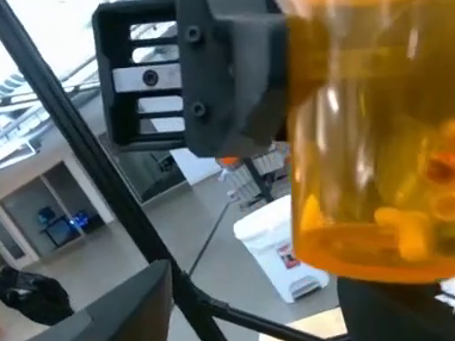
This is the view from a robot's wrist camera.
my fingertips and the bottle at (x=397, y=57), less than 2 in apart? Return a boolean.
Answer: false
